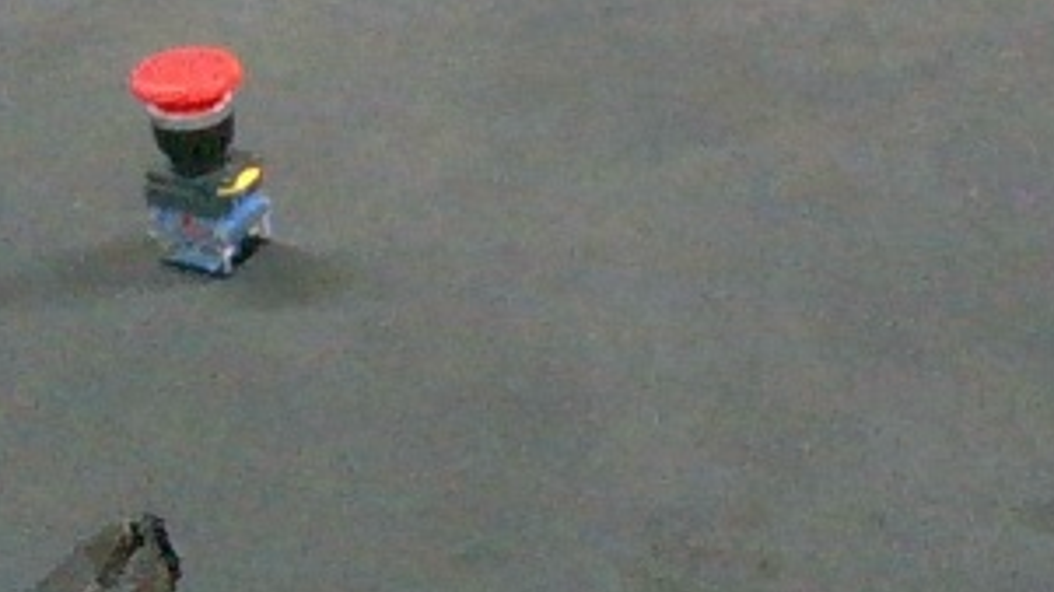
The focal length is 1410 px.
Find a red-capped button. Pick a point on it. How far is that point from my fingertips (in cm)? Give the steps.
Where the fingertips would meet: pixel (727, 564), depth ≈ 10.1 cm
Red-capped button: pixel (201, 75), depth ≈ 50.0 cm
Forward = object depth − fingertip depth = 50.0 − 10.1 = 39.9 cm
Right of the fingertips ≈ -15.1 cm
Down from the fingertips ≈ -8.3 cm
Total distance = √(forward² + right² + down²) = √(39.9² + (-15.1)² + (-8.3)²) = 43.5 cm
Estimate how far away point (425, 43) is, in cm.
73.2
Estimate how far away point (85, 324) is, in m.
0.502
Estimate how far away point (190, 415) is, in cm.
45.9
